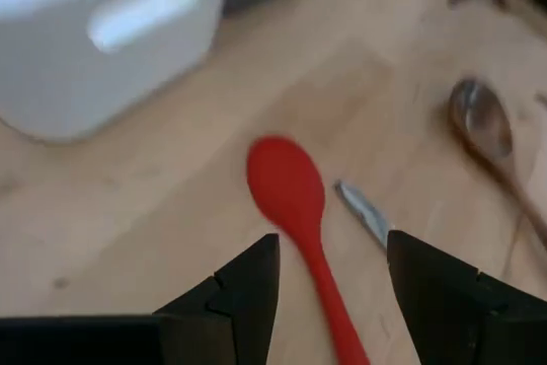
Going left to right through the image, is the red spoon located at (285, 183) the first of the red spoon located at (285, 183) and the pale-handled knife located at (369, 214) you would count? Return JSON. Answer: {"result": "yes"}
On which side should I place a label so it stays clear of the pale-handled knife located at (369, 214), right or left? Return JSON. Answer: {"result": "left"}
